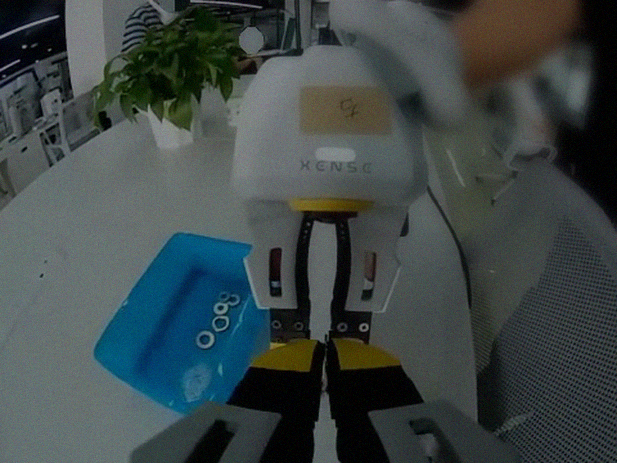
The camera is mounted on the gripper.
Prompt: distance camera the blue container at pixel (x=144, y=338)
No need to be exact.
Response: about 22 cm

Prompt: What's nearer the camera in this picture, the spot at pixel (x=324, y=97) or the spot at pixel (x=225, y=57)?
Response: the spot at pixel (x=324, y=97)

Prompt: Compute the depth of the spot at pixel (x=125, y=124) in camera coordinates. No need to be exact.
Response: about 86 cm

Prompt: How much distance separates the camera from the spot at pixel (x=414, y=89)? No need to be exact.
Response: about 7 cm

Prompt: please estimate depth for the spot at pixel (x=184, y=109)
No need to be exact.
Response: about 49 cm

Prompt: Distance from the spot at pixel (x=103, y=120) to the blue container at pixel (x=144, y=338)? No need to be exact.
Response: about 266 cm

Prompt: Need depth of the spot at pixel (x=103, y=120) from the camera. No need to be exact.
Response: about 185 cm

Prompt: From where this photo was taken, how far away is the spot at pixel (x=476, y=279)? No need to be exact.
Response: about 29 cm

